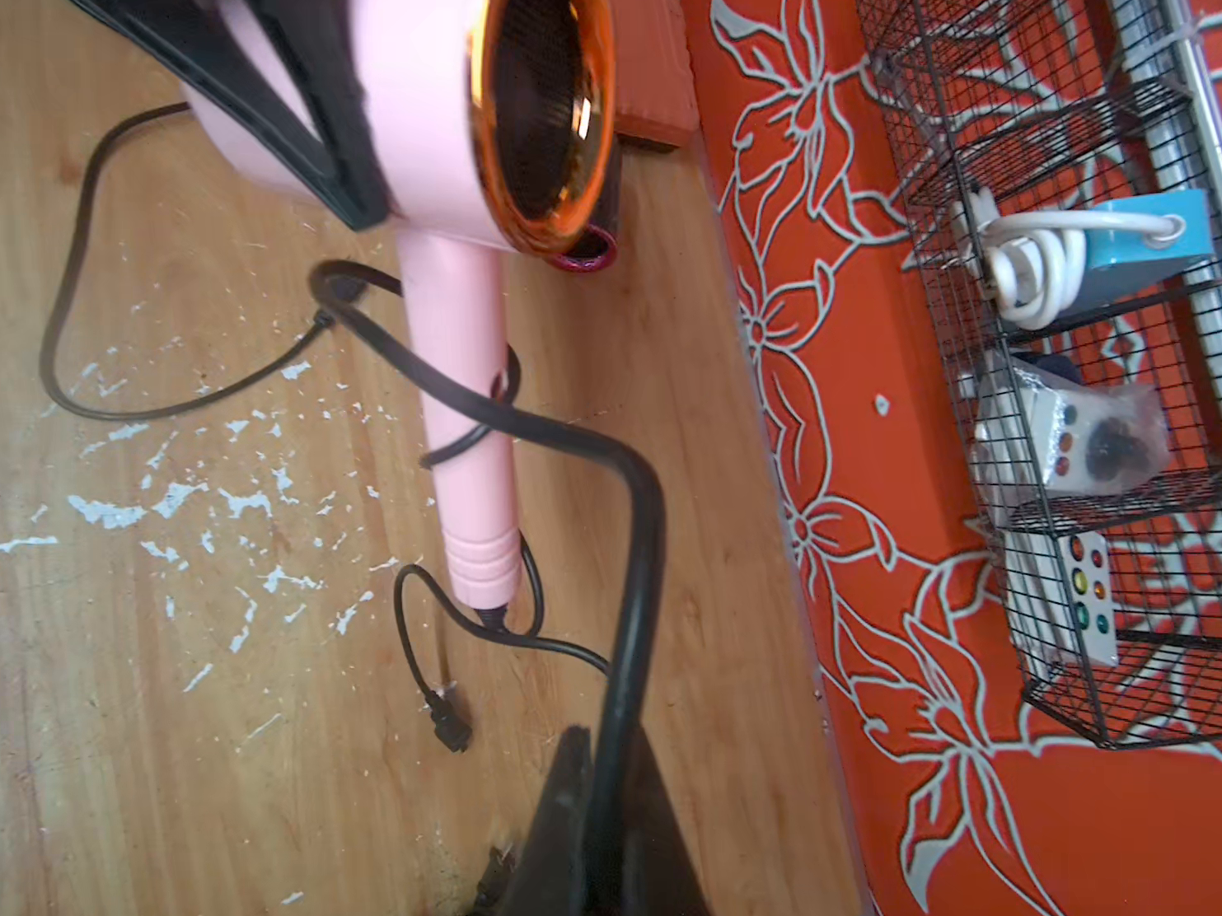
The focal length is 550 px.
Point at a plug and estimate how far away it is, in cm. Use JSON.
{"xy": [452, 730], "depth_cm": 42.8}
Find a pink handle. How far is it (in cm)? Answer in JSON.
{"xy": [447, 270], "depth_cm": 18.0}
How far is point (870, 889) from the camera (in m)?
0.650
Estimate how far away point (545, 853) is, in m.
0.067
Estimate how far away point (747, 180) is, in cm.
67.7
